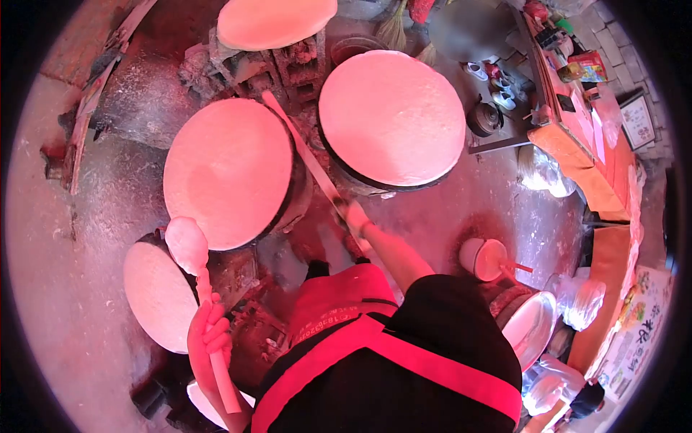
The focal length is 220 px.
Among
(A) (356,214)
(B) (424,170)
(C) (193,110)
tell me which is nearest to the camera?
(B) (424,170)

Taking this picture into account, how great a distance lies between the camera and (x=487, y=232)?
4.604 feet

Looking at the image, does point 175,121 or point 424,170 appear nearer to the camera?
point 424,170

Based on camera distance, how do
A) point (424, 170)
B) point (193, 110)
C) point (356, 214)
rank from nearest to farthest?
point (424, 170), point (356, 214), point (193, 110)

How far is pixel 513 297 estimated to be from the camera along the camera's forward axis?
81.8 cm

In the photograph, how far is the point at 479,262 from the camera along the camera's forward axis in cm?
114.8

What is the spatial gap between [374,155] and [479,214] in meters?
1.29

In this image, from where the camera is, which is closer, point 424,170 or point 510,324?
point 424,170

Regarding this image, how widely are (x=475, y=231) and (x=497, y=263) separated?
0.31m

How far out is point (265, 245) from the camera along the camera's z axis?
1280 mm

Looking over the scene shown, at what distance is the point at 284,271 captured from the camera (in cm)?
128.3

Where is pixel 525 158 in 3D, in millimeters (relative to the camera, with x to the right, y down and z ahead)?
(1449, -476, 1259)

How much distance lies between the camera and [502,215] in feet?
4.55

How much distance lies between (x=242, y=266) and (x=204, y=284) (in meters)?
0.56

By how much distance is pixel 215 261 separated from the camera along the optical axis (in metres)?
0.64

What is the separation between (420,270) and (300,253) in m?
0.98

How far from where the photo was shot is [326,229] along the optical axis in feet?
4.29

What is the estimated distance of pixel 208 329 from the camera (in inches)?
9.18

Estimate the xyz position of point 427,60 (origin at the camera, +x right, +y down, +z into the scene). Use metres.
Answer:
(0.613, -1.145, 1.208)

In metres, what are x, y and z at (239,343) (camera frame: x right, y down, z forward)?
(-0.449, 0.543, 0.779)

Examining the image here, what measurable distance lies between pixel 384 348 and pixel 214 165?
1.651 ft

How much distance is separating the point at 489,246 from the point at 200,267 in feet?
4.59
